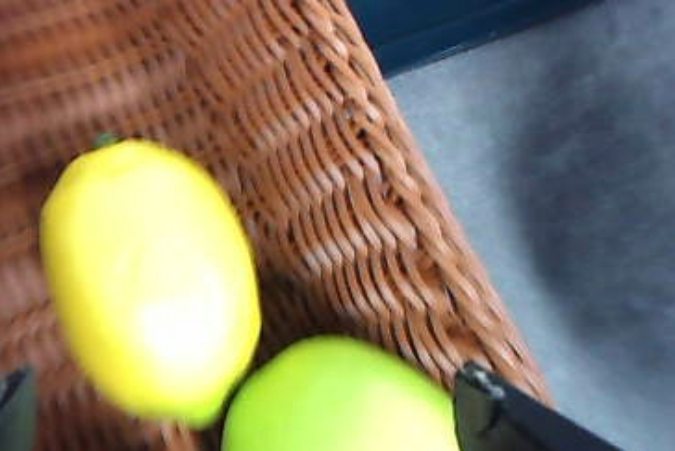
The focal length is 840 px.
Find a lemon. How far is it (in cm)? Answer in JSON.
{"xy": [145, 245], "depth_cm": 21.7}
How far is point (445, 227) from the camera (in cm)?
24.2
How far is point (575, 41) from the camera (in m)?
0.34
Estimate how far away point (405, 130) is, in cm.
24.6
